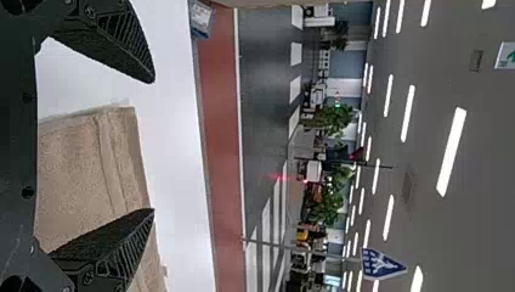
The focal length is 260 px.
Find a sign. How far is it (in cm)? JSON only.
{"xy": [381, 267], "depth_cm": 297.3}
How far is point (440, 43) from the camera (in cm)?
440.6
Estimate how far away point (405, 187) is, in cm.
557.7
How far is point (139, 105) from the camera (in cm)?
34.0
